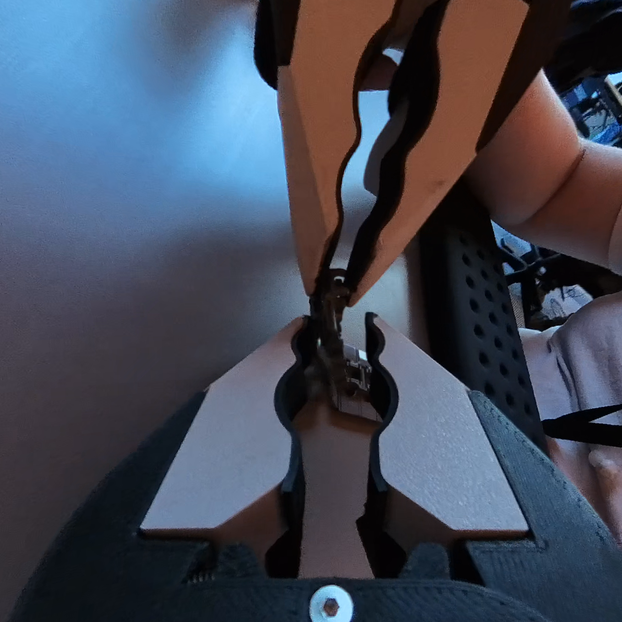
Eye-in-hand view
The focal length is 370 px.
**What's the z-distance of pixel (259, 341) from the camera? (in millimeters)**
about 164 mm

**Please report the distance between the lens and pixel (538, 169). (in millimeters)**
about 316 mm

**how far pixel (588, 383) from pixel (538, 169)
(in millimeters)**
about 186 mm

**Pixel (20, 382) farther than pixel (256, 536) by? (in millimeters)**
about 45 mm

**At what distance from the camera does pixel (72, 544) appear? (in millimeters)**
about 62 mm

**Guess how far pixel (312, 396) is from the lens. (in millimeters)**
about 165 mm

